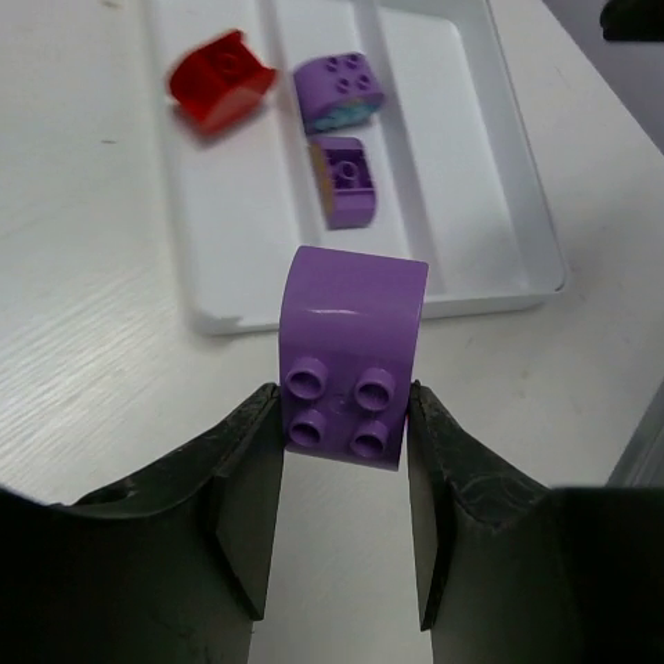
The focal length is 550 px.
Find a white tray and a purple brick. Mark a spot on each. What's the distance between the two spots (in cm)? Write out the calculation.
White tray: pixel (461, 208), depth ~ 41.9 cm
Purple brick: pixel (353, 305), depth ~ 12.2 cm
Gap in the image plane ~ 12.0 cm
Depth gap = 41.9 - 12.2 = 29.7 cm
Distance = sqrt(gap in the image plane**2 + depth gap**2) = sqrt(12.0**2 + 29.7**2) = 32.0 cm
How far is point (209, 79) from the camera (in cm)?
30.8
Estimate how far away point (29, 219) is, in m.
0.29
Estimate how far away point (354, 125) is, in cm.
39.6
